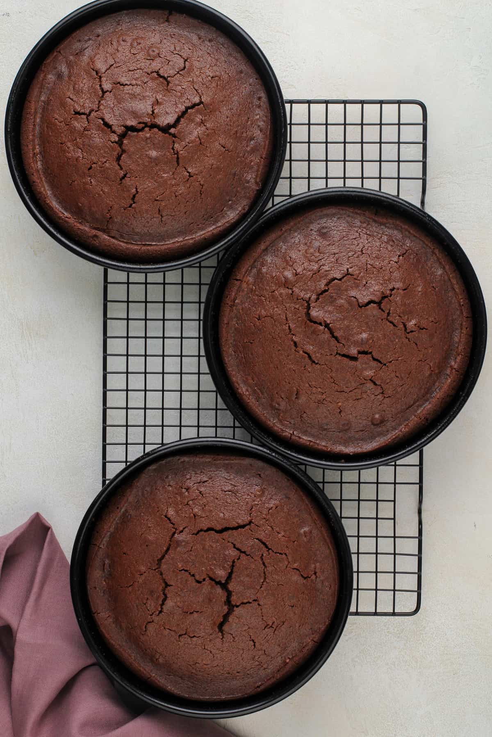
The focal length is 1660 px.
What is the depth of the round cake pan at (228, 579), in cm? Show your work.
Endpoints: (69, 579), (353, 579)
Real span ≈ 21.6 cm
Span in the image = 353 - 69 = 284 px
Depth = focal length · real span / span in the image = 1660 · 21.6 / 284 = 126.3 cm
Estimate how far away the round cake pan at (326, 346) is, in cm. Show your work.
Endpoints: (201, 328), (486, 328)
Real span ≈ 21.7 cm
Span in the image = 486 - 201 = 285 px
Depth = focal length · real span / span in the image = 1660 · 21.7 / 285 = 126.4 cm
